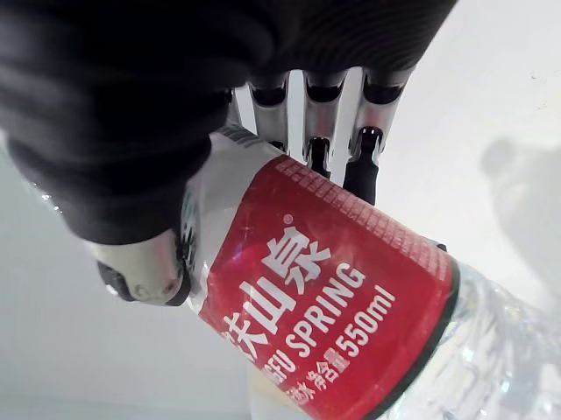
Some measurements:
quick check: the surface at (256,348) or the surface at (529,58) closer to cam?
(A) the surface at (529,58) (B) the surface at (256,348)
(B) the surface at (256,348)
quick check: the red label at (333,306) or the surface at (498,239) closer to cam?
(A) the surface at (498,239) (B) the red label at (333,306)
(B) the red label at (333,306)
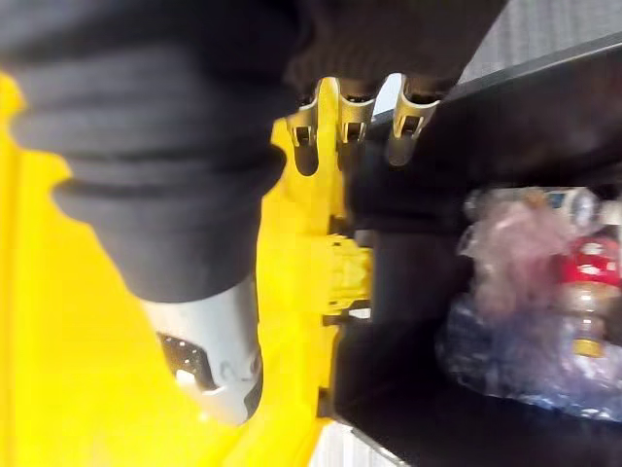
quick check: the surface at (572,98) or the surface at (576,55) closer to cam?
(A) the surface at (572,98) (B) the surface at (576,55)
(B) the surface at (576,55)
quick check: the surface at (526,328) or the surface at (579,436) closer to cam?
(A) the surface at (579,436) (B) the surface at (526,328)
(A) the surface at (579,436)
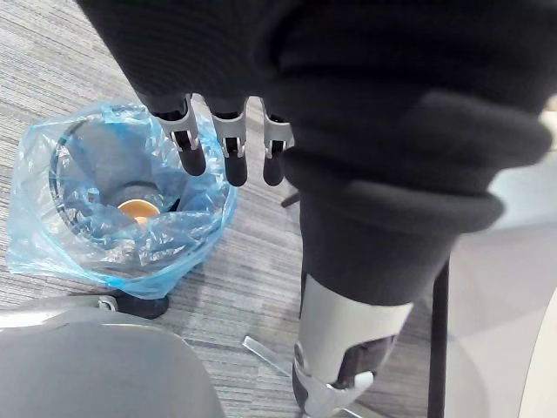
quick check: the surface at (124,326) or the crinkled blue bag at (130,257) closer to cam?
(A) the crinkled blue bag at (130,257) (B) the surface at (124,326)
(B) the surface at (124,326)
quick check: the surface at (377,285) or the small bin at (54,183) closer to cam?
(A) the small bin at (54,183) (B) the surface at (377,285)
(B) the surface at (377,285)
